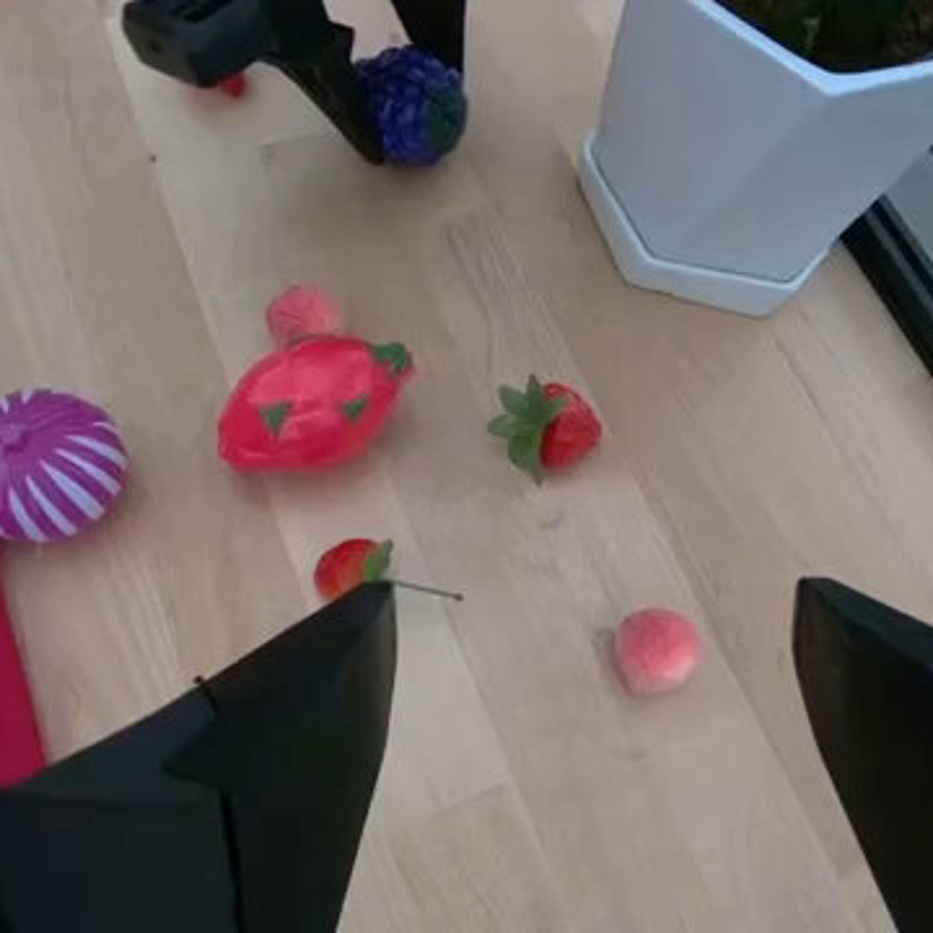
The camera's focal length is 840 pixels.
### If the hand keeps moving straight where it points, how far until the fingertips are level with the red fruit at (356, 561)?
17.8 centimetres

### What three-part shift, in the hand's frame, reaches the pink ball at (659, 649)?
right 4.2 centimetres, down 10.9 centimetres, forward 16.4 centimetres

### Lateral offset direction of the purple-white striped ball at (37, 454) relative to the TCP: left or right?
left

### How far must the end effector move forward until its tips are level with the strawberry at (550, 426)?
21.4 centimetres

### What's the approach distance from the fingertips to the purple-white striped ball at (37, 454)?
16.4 centimetres

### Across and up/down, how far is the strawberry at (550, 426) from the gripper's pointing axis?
right 0.4 centimetres, down 4.2 centimetres

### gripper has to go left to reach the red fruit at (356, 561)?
yes

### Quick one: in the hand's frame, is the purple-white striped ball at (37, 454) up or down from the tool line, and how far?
down 3.6 centimetres

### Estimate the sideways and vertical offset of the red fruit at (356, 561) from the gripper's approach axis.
left 6.7 centimetres, down 8.2 centimetres

